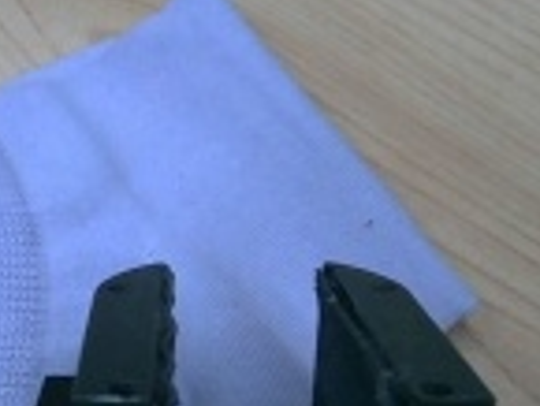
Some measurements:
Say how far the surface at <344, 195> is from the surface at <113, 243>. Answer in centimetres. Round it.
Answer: ~4 centimetres.
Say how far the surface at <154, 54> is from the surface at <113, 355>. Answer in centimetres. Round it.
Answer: ~9 centimetres.
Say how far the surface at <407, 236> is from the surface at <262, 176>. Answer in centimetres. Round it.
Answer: ~3 centimetres.
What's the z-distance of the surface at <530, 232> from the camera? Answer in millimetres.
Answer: ~152 millimetres.
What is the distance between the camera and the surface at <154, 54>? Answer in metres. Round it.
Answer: ~0.15 metres.
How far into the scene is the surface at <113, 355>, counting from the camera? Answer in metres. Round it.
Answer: ~0.07 metres.
